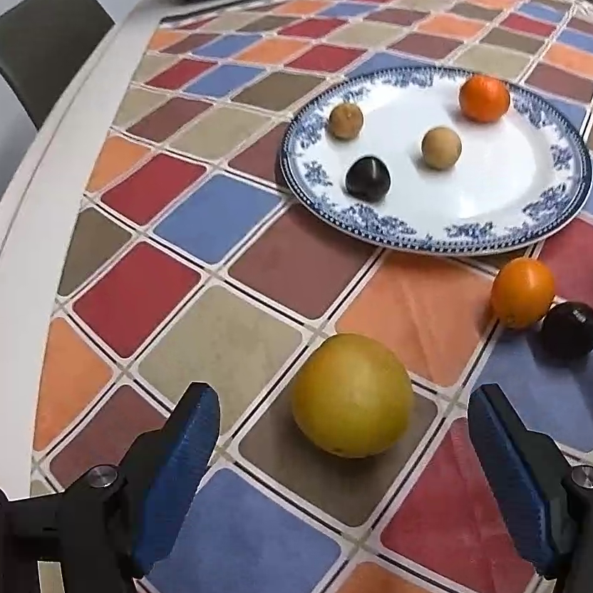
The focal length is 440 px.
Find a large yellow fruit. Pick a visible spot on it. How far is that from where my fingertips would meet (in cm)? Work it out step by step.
Where the fingertips would meet: at (342, 392), depth ≈ 13.1 cm
Large yellow fruit: at (352, 405), depth ≈ 15.4 cm
Ahead = object depth − fingertip depth = 15.4 − 13.1 = 2.3 cm
Right of the fingertips ≈ 0.3 cm
Down from the fingertips ≈ 1.1 cm
Straight-line distance = √(ahead² + right² + down²) = √(2.3² + 0.3² + 1.1²) = 2.6 cm
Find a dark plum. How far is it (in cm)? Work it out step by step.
Pixel: (366, 179)
Opposite edges: (348, 169), (389, 189)
Apparent size = √((389 − 348)² + (189 − 169)²) = 46 px
Real size ≈ 2.7 cm
Depth = focal length × real size ÷ apparent size = 440 × 2.7 ÷ 46 = 25.8 cm
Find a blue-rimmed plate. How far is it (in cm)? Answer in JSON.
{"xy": [555, 214], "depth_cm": 24.0}
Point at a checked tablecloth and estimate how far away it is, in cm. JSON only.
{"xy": [220, 222], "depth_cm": 28.0}
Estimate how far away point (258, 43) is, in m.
0.471
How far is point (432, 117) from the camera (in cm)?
32.6
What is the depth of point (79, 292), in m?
0.254
